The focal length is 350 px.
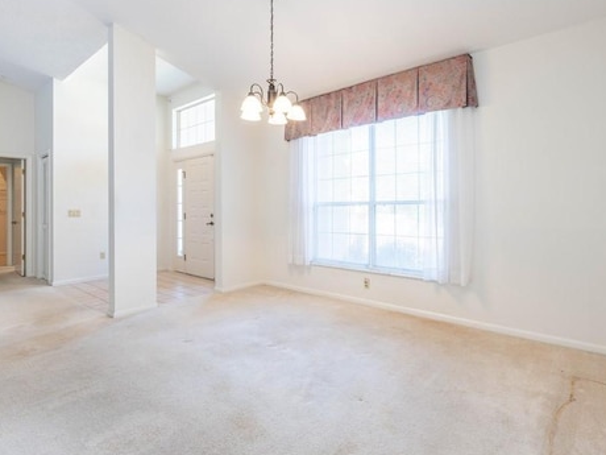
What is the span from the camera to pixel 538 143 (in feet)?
9.36

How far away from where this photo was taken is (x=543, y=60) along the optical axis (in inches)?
110

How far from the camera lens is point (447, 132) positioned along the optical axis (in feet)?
10.9

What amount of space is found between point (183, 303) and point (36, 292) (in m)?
2.42

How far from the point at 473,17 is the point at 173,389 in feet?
11.6

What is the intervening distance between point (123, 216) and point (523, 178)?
3992mm

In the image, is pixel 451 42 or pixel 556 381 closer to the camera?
pixel 556 381

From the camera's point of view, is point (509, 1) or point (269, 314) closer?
point (509, 1)

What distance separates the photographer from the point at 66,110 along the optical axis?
579 cm

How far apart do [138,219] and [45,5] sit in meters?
2.40

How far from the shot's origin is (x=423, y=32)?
9.86 ft

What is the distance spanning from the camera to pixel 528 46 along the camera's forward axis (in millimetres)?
2872

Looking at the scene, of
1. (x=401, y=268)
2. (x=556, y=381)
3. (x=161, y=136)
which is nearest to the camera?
(x=556, y=381)

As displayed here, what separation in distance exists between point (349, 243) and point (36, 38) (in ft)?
15.2

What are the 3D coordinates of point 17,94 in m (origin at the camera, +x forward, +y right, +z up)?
(6.30, -4.81, 2.28)

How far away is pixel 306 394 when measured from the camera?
2237 mm

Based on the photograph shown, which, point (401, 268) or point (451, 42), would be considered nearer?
point (451, 42)

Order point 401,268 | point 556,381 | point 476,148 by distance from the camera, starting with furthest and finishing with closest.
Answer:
point 401,268
point 476,148
point 556,381

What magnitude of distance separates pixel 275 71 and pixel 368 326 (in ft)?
9.92

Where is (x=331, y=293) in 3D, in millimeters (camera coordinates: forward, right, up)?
(4567, 383, -832)

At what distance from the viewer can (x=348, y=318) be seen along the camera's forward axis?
146 inches

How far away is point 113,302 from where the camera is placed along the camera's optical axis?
391cm

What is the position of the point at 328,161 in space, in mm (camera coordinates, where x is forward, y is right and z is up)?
(4533, 350, 860)
